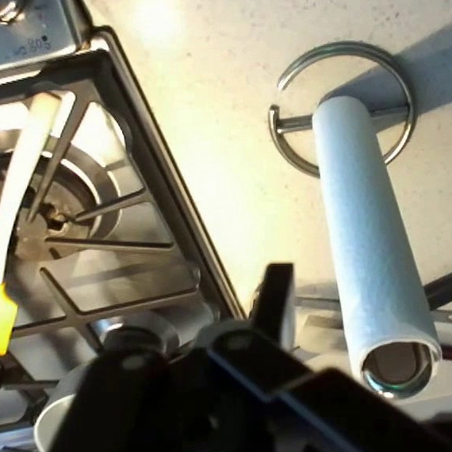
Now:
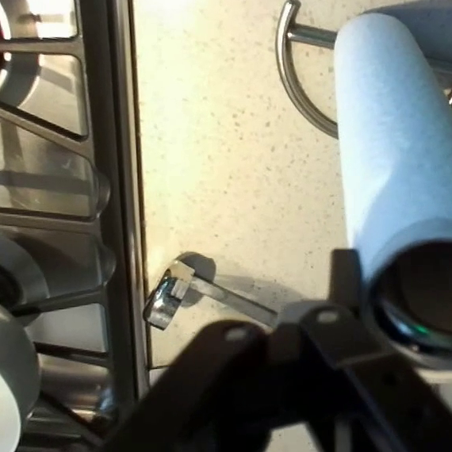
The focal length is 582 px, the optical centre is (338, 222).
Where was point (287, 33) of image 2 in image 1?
[277, 129]
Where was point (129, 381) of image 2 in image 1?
hidden
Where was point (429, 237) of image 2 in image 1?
[379, 345]
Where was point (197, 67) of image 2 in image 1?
[224, 168]
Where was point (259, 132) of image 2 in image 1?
[282, 192]
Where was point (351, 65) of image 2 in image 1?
[325, 178]
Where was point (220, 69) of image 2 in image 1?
[241, 164]
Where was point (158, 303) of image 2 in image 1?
hidden
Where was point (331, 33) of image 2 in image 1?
[307, 118]
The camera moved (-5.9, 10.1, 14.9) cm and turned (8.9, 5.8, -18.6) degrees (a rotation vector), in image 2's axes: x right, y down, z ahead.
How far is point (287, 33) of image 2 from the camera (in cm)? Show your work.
Same point in image 1: (277, 129)
Lens distortion: small
Corrected for the turn = (277, 129) rotated by (-8.9, -5.8, 18.6) degrees = (237, 194)
Disparity in y = 194 − 33 = 161 px
Pixels from centre = 194 − 222 = -28 px
Depth = (focal length × move down − pixels from centre × move ahead) / disparity = (582 × 10.1 − (-28) × 14.9) / 161 = (5878.2 − (-417.2)) / 161 = 6295.4 / 161 = 39.1 cm
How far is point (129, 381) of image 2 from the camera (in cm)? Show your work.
Same point in image 1: hidden, so can't triangulate
Estimated depth ≈ 51.5 cm
